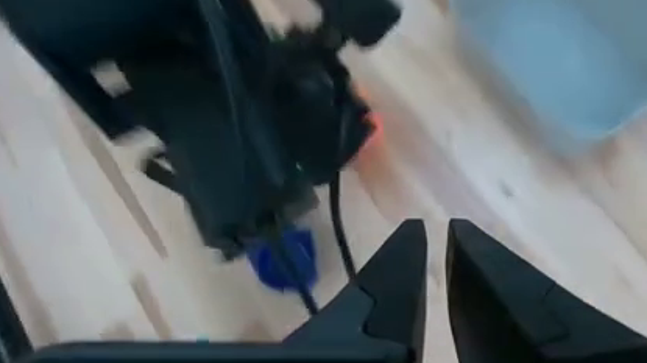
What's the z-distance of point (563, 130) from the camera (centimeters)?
It's about 38.5 cm away.
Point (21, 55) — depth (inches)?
23.1 in, roughly.
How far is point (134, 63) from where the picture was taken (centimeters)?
The depth is 23.0 cm.
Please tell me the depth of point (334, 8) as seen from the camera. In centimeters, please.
33.1 cm from the camera.
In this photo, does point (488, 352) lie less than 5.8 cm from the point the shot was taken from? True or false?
False.
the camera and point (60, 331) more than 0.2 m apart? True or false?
True.
